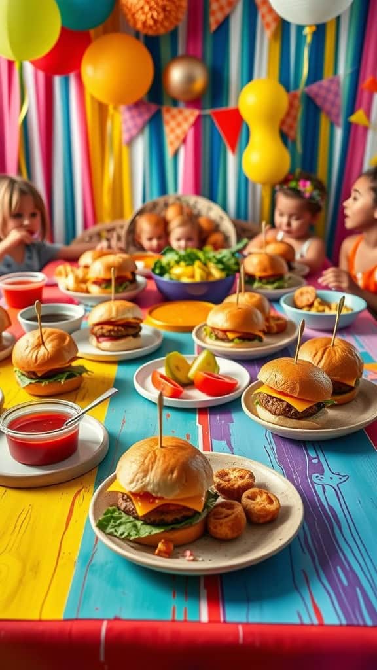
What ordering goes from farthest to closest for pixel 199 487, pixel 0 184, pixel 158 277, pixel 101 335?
pixel 0 184 > pixel 158 277 > pixel 101 335 > pixel 199 487

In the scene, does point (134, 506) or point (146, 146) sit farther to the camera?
point (146, 146)

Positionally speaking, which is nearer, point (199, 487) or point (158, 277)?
point (199, 487)

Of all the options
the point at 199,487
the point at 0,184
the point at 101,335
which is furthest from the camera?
the point at 0,184

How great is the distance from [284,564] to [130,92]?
3.11 m

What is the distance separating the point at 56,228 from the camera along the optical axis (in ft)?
13.8

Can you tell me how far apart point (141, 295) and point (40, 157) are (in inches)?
73.1

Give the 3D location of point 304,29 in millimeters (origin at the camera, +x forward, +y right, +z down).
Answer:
(3658, 735, -1935)

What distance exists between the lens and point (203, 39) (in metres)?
3.79

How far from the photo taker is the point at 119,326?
6.57 feet

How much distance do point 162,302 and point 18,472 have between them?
1.41 meters

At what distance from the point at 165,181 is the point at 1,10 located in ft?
5.38

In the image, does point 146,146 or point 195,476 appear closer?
point 195,476

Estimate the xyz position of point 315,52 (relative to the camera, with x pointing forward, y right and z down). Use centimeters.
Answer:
(378, 83, -184)

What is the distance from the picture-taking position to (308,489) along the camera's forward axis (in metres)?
1.26

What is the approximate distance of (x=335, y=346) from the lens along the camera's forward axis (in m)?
1.62

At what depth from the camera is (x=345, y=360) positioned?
156 centimetres

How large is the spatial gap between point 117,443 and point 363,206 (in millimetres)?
2236

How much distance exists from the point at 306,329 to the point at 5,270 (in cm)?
169

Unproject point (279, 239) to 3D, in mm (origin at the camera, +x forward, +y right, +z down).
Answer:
(3150, 494, -519)

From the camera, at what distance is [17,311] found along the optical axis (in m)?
2.42

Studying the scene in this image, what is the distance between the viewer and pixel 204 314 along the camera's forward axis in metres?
2.39

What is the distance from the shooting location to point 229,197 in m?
4.11
